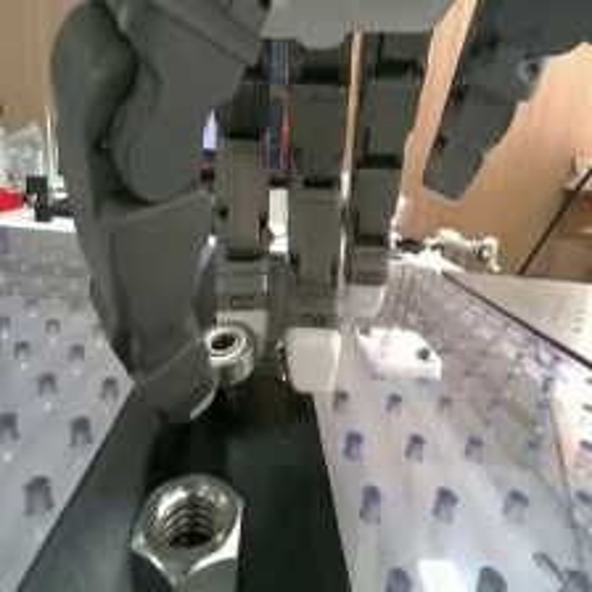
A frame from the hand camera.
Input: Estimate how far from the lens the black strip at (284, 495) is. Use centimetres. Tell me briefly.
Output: It's 9.9 cm away.
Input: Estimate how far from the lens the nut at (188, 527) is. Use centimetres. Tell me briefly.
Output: It's 7.2 cm away.
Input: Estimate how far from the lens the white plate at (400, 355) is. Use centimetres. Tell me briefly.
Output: It's 18.6 cm away.
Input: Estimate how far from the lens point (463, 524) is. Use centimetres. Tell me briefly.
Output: It's 10.7 cm away.
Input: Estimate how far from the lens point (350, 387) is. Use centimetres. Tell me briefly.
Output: It's 16.9 cm away.
